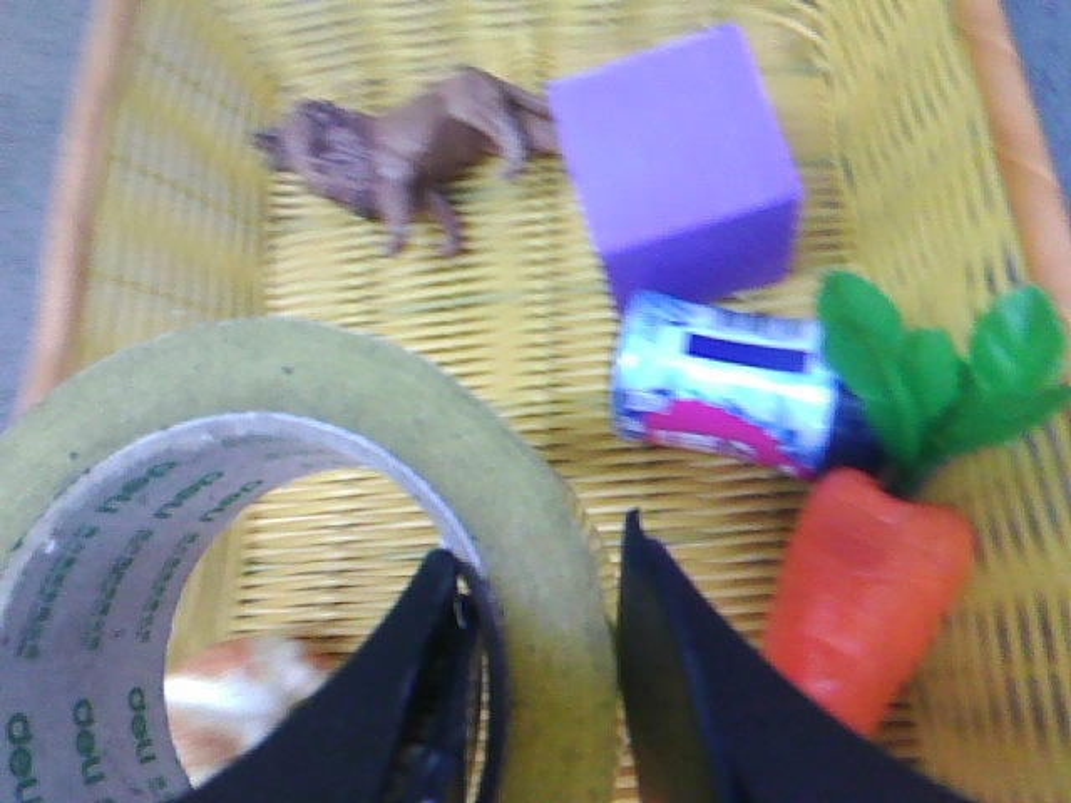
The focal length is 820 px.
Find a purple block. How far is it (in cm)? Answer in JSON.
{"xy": [675, 149], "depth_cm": 24.1}
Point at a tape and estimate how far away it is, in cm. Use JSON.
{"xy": [143, 455], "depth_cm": 11.9}
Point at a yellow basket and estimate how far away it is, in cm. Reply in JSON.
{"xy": [176, 233], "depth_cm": 29.2}
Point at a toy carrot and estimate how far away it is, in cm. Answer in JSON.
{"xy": [876, 569], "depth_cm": 19.9}
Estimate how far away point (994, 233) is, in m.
0.224
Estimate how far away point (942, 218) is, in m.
0.245
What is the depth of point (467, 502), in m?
0.113
